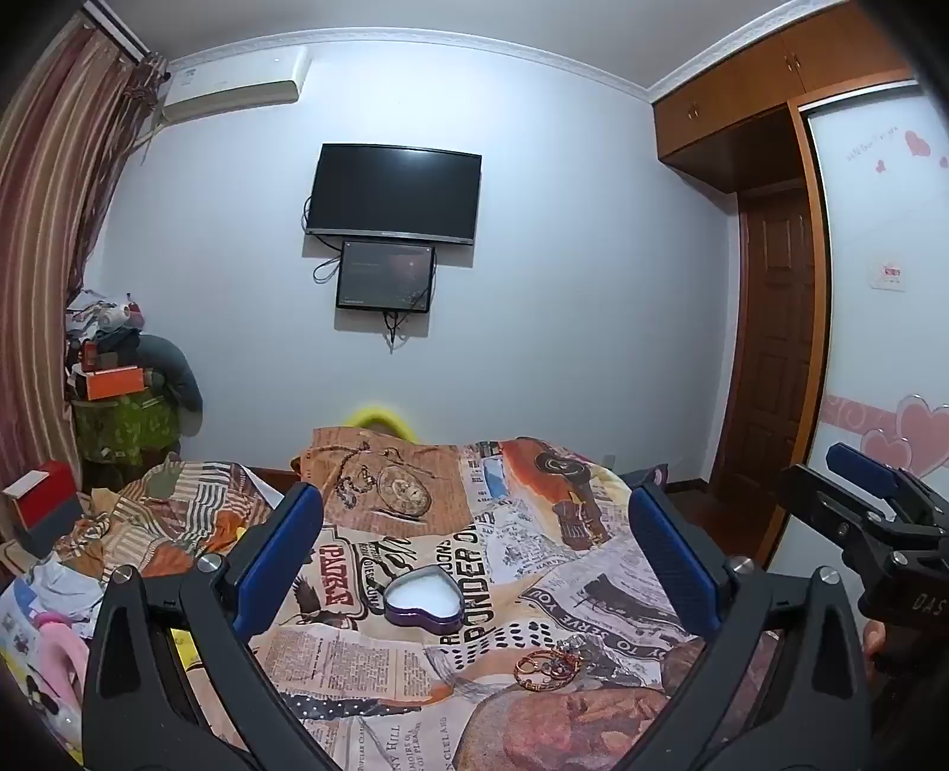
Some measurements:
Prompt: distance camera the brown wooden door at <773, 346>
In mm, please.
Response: 1567 mm

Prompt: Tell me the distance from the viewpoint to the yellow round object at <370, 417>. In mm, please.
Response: 1577 mm

